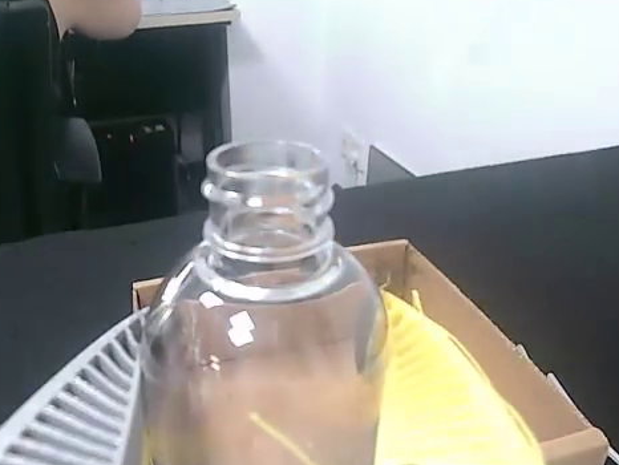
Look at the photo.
camera range to the surface at (23, 201) (cm): 57.8
camera range to the surface at (164, 327) (cm): 9.9
the surface at (343, 352) distance from lens (cm): 9.6
range to the surface at (164, 393) (cm): 9.8
